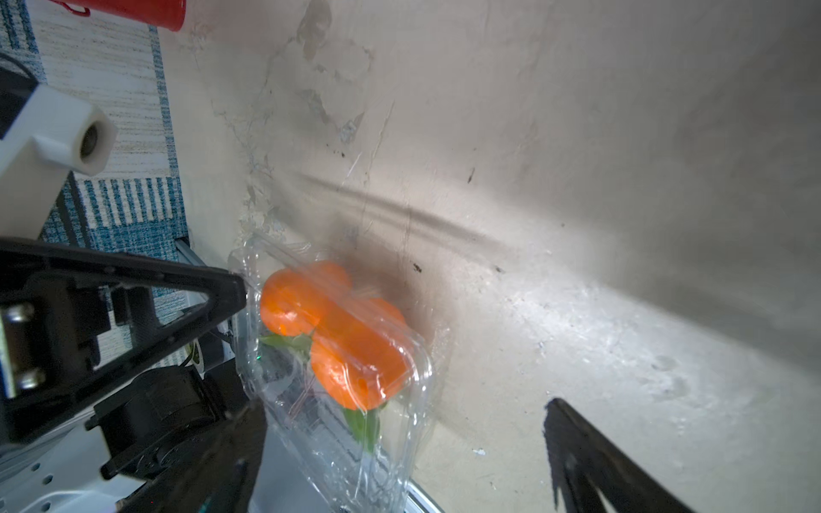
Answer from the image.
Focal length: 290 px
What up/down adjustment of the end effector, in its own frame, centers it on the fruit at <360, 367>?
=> Down 1.3 in.
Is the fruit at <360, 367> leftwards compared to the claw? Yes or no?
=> Yes.
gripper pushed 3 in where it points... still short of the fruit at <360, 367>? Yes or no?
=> No.
